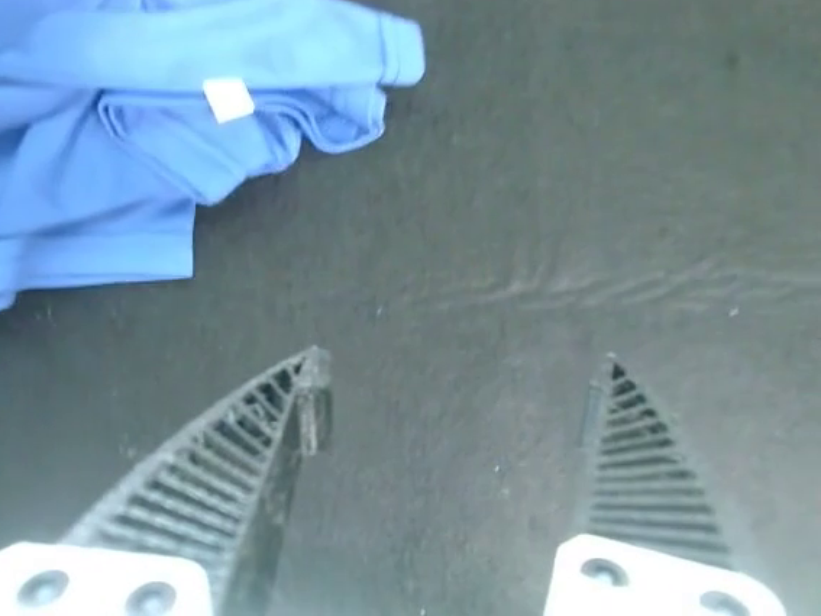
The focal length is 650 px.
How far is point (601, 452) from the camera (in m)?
0.102
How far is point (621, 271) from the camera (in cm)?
27.1
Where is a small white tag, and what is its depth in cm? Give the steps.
Position in the image: (228, 94)
Opposite edges: (220, 79), (238, 117)
Span in pixels = sqrt((238 - 220)^2 + (117 - 79)^2) = 42 px
True span: about 1.4 cm
Depth = focal length * true span / span in pixels = 650 * 1.4 / 42 = 21.7 cm
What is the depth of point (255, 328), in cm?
26.7
